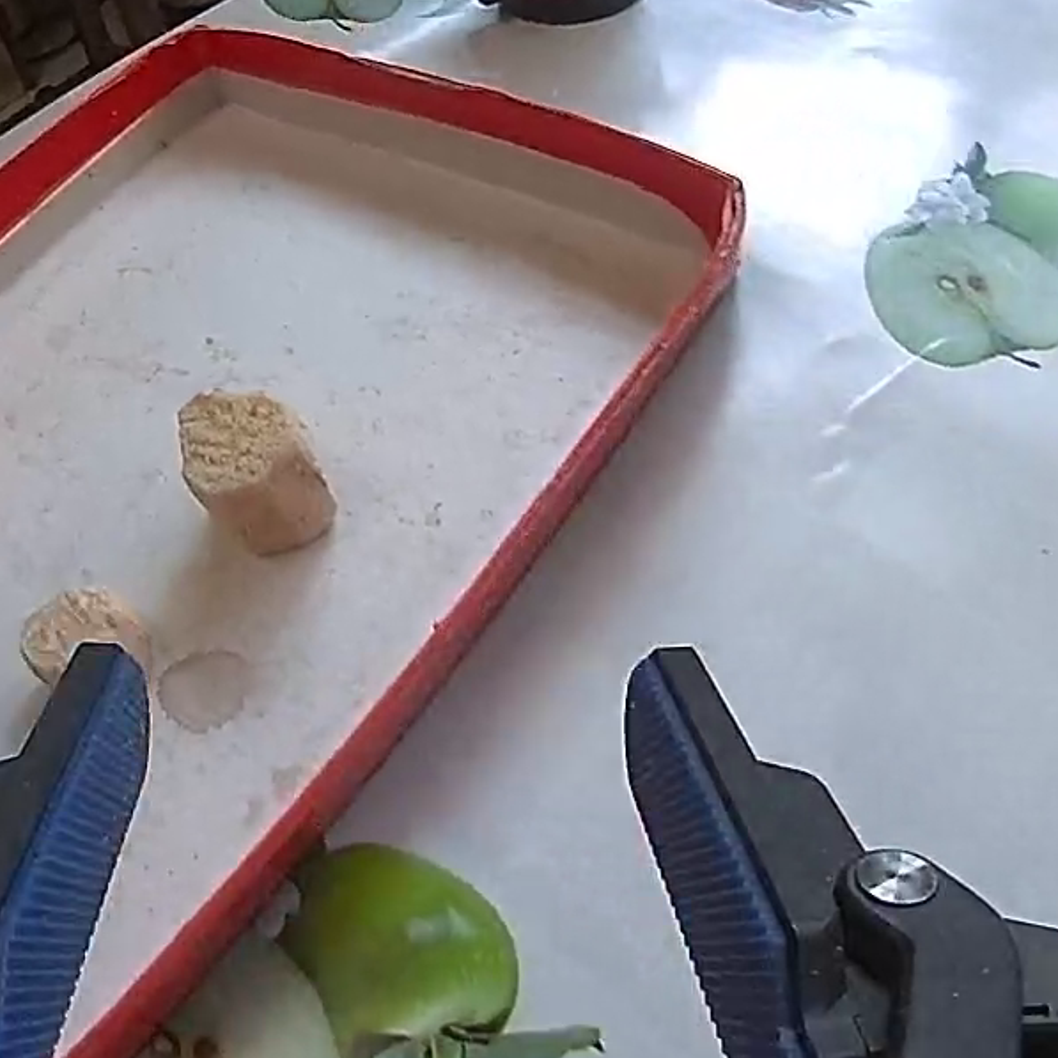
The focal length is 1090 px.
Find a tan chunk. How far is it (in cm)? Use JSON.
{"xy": [247, 451], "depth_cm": 22.9}
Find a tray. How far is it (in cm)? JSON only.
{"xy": [463, 275], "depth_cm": 29.3}
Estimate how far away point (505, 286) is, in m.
0.29
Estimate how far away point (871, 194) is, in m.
0.29
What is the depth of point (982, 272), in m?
0.26
